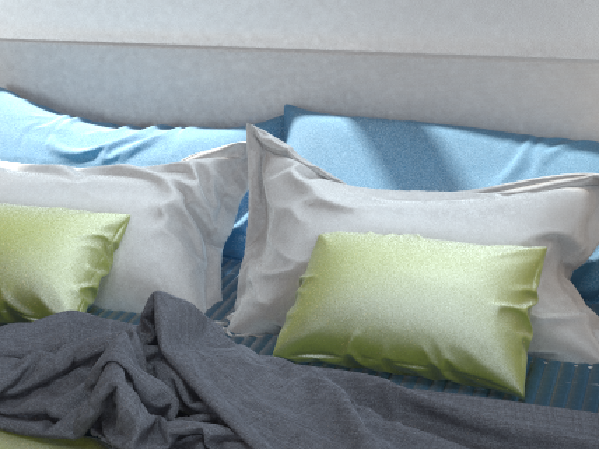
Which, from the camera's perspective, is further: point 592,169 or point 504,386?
point 592,169

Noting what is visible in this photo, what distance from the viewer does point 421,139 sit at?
9.59 ft

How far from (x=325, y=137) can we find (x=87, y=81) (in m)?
0.76

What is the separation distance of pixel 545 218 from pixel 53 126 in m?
1.30

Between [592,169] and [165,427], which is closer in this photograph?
[165,427]

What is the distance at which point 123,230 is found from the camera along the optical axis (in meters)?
2.73

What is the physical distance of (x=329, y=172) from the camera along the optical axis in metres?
2.92

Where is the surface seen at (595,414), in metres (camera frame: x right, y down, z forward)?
(0.46, 0.29, 2.07)

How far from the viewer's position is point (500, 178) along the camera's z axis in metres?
2.83

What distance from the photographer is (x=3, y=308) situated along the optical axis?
2608 millimetres

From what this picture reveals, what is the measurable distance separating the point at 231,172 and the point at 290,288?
415 mm

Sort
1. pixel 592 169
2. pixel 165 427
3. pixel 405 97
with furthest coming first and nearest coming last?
1. pixel 405 97
2. pixel 592 169
3. pixel 165 427

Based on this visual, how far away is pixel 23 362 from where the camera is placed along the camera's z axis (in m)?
2.16

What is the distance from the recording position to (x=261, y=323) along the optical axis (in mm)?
2581

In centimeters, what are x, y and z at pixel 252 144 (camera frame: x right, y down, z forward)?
(-11, -18, 279)

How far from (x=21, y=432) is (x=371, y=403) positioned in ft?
1.86

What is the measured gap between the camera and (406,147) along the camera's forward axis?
292cm

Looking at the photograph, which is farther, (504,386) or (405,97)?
(405,97)

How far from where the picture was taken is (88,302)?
2617 millimetres

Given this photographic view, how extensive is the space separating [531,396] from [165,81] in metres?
1.37

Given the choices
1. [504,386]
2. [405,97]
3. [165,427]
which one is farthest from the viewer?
[405,97]

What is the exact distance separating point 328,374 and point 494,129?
1.08 meters

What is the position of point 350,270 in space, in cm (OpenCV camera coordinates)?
(10, 8, 244)
